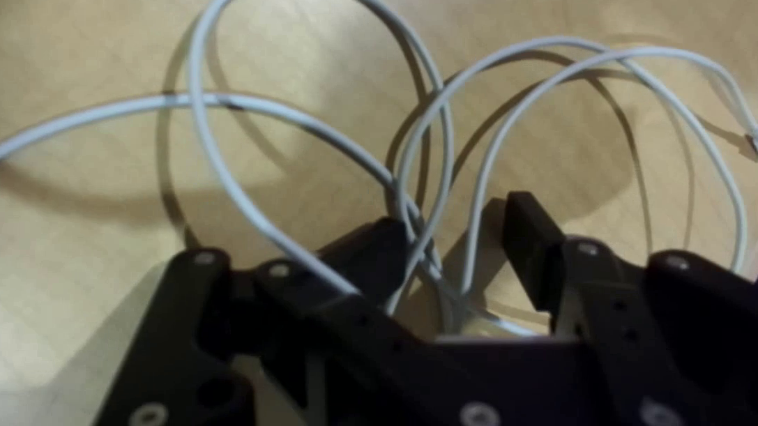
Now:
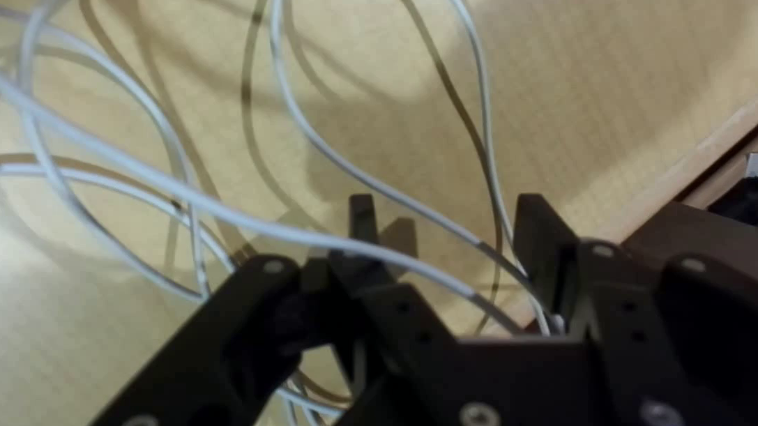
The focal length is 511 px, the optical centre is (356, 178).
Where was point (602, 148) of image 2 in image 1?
hidden
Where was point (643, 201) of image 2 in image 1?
hidden
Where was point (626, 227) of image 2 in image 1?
hidden
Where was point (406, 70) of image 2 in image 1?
hidden
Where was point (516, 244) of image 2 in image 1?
moved
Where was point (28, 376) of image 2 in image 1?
out of view
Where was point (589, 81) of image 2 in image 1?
hidden
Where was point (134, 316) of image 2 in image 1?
out of view
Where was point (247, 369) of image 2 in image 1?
on the gripper
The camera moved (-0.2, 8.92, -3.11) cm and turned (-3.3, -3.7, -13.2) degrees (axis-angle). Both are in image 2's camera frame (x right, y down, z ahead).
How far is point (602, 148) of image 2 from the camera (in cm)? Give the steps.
In image 1: hidden, so can't triangulate
Depth ≈ 23.1 cm
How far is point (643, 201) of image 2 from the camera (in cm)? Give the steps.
In image 1: hidden, so can't triangulate
Depth ≈ 24.5 cm
